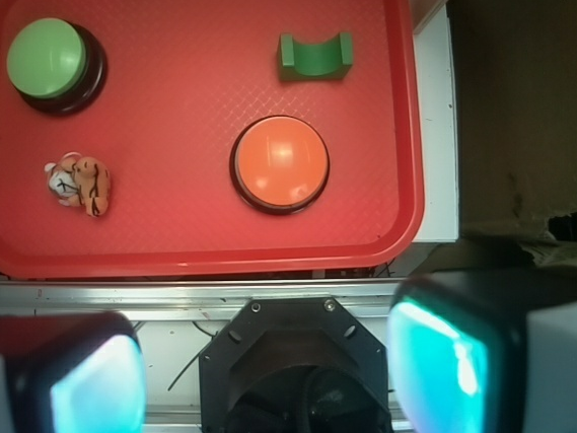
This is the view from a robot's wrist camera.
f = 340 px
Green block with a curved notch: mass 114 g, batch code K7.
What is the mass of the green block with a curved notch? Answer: 114 g
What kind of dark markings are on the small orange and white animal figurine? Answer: Stripes
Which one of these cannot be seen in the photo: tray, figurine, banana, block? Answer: Banana
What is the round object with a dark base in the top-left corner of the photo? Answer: A green push button
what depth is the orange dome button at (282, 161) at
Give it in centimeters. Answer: ~29.8cm
